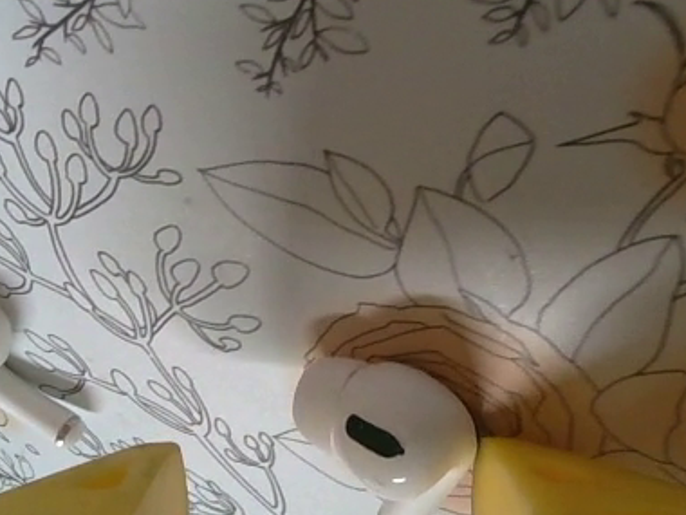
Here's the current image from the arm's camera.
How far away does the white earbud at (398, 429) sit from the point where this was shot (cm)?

8.4 cm

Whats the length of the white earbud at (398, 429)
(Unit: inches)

0.9 in

